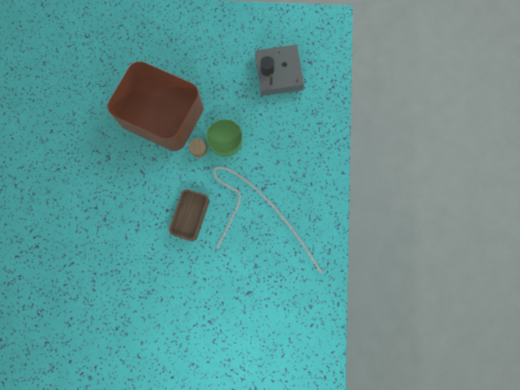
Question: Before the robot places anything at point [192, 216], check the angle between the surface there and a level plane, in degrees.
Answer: 0 deg

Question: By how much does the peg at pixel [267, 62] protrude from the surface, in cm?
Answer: 3.4 cm

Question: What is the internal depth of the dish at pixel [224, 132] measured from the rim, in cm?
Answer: 2.2 cm

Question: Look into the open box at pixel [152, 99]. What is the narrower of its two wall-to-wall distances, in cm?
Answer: 13.3 cm

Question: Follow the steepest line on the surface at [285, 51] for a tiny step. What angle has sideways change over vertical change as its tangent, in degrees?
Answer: 90 deg

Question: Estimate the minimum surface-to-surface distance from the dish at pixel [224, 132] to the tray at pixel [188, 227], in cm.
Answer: 9.3 cm

